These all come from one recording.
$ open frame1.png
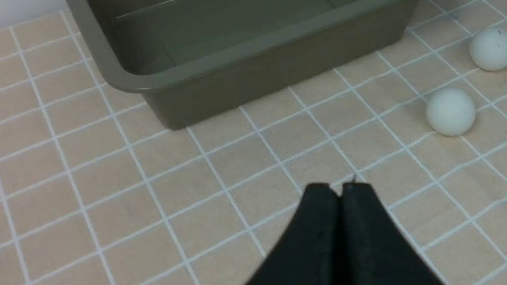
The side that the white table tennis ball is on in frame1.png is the right.
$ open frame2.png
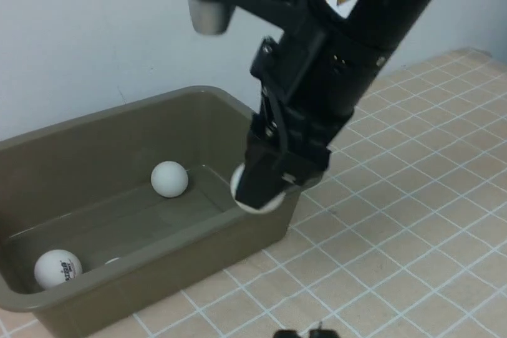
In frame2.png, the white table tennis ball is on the left.
